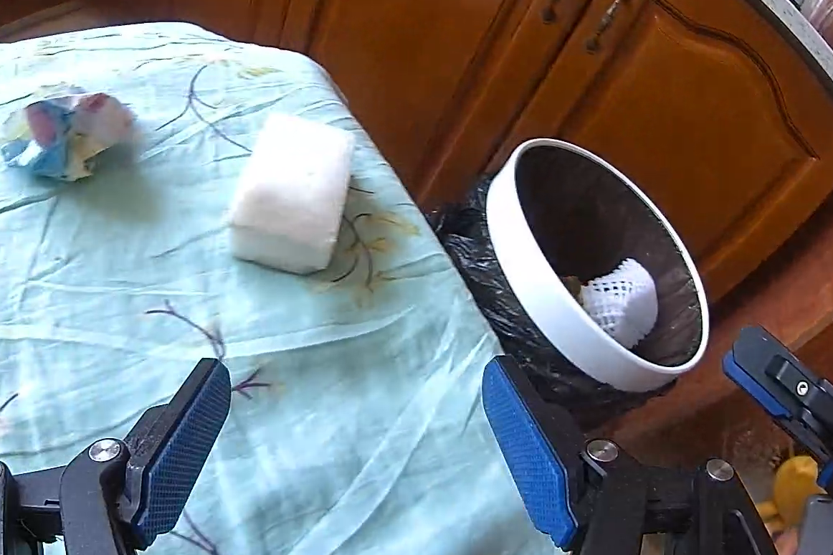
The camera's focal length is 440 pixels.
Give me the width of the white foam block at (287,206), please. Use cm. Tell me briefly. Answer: Edge to edge, the white foam block at (287,206) spans 4.9 centimeters.
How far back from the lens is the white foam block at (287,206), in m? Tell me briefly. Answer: The camera is separated from the white foam block at (287,206) by 0.194 meters.
